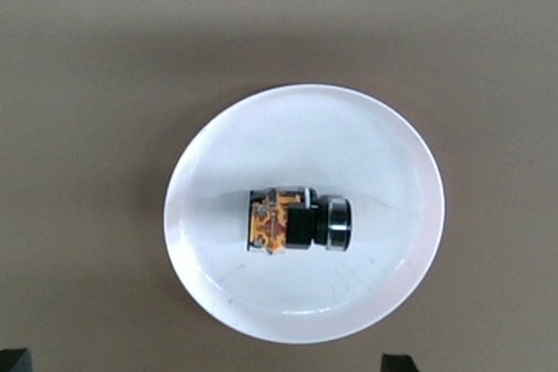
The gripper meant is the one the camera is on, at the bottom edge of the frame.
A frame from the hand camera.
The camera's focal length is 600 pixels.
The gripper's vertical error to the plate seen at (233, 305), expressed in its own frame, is 8 cm down.
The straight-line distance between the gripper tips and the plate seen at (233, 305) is 26 cm.
